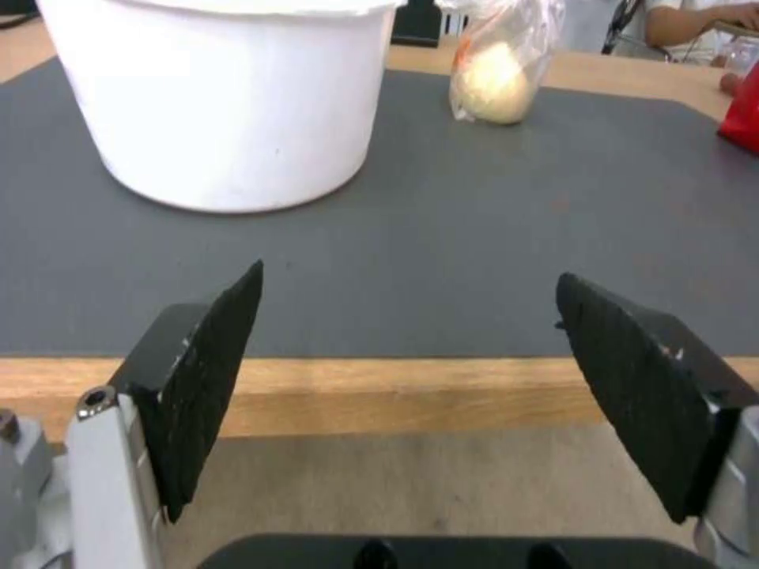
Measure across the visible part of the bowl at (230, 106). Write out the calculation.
Real span ≈ 16.9 cm
Endpoints: (78, 106), (376, 106)
Span in the image = 376 - 78 = 298 px
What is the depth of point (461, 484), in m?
0.978
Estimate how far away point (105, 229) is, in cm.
20.2
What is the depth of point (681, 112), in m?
0.500
